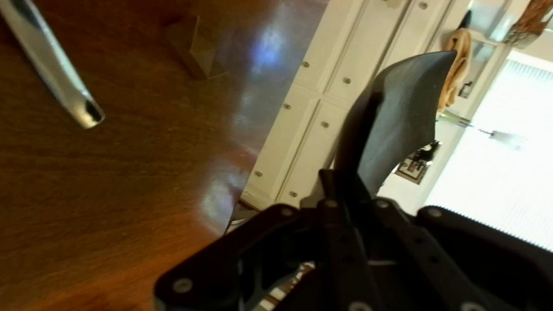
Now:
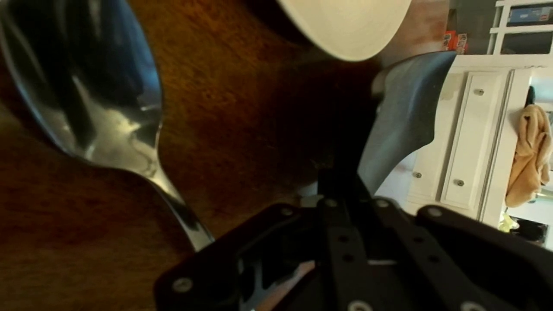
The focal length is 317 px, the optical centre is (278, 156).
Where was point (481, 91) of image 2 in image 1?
[425, 5]
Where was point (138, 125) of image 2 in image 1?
out of view
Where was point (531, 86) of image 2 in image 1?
[470, 10]
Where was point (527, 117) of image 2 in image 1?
[455, 39]
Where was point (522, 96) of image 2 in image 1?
[458, 18]
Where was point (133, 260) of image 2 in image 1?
out of view
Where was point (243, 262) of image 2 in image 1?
on the gripper
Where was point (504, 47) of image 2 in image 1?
out of view
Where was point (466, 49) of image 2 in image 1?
out of view
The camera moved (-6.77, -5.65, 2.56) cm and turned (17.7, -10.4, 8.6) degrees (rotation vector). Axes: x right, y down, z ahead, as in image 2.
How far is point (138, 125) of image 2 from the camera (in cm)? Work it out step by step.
In image 1: out of view, so can't triangulate
Estimated depth ≈ 10.8 cm
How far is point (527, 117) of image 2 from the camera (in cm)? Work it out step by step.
In image 1: (455, 39)
Lens distortion: small
Without the rotation = (455, 39) rotated by (-17.7, 10.4, -8.6) degrees = (507, 105)
Parallax in x = 507 - 527 = -20 px
Pixels from centre = 507 - 278 = 229 px
Depth = (focal length * move right - pixels from centre * move ahead) / parallax = (317 * (-6.77) - 229 * 2.56) / (-20) = (-2146.09 - 586.24) / (-20) = -2732.33 / (-20) = 136.6 cm
